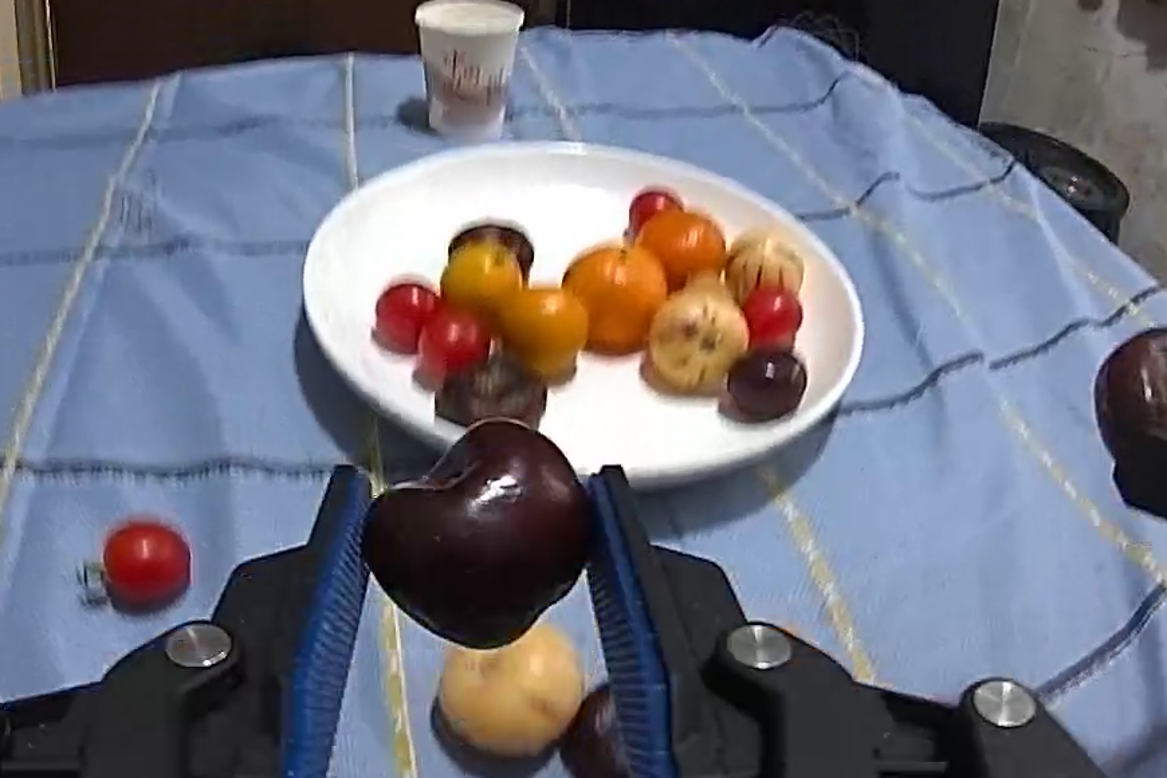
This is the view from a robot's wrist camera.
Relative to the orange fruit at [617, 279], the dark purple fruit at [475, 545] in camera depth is closer.
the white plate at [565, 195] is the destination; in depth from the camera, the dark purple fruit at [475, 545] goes farther
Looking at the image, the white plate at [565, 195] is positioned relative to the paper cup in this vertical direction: down.
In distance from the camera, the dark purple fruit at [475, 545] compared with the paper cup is closer.
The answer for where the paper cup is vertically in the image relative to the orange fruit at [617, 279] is up.
